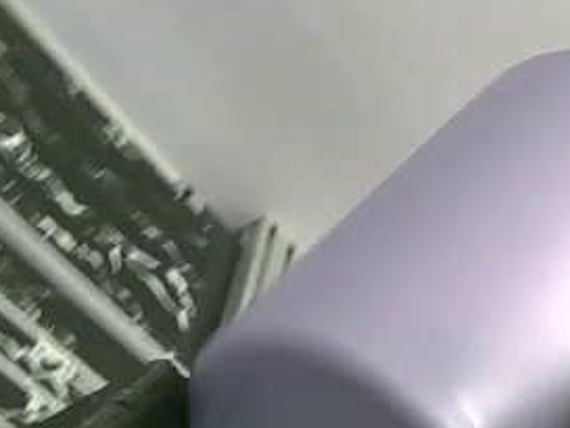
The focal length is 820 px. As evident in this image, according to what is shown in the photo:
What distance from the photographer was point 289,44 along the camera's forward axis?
741 millimetres

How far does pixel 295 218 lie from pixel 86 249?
0.282 metres

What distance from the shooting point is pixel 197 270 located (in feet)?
2.341

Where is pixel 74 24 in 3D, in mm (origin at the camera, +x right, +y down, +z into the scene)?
(-173, -159, 736)

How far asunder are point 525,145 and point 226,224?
0.670 meters

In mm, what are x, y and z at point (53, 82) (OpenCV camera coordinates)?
(-175, -100, 674)

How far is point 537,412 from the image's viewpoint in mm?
131

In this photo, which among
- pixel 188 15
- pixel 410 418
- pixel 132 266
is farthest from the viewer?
pixel 188 15

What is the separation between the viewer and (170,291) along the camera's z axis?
0.666 m

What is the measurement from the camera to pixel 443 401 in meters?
0.122

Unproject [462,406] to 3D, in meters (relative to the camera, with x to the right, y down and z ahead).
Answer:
(0.028, 0.030, 0.123)

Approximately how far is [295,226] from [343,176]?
0.081 m

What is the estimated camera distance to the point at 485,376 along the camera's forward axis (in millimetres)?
128

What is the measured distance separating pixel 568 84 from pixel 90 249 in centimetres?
47.9

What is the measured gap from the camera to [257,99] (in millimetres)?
775

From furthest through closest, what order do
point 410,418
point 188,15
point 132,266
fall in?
point 188,15
point 132,266
point 410,418

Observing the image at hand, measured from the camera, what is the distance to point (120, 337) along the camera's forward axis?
594mm

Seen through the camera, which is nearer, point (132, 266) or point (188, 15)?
point (132, 266)

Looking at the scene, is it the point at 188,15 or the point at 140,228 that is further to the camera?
the point at 188,15

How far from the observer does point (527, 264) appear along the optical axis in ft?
0.468

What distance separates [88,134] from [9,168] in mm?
100

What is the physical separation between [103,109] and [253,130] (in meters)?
0.145

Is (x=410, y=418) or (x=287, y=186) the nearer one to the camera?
(x=410, y=418)
